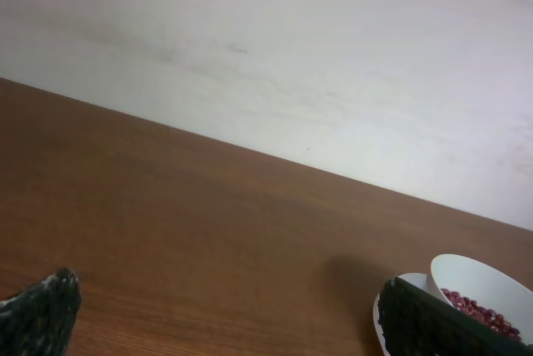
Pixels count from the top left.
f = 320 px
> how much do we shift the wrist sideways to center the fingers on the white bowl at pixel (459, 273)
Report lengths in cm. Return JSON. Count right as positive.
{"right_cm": 23.2}
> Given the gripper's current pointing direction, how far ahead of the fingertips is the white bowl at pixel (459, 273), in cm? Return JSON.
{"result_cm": 18.1}
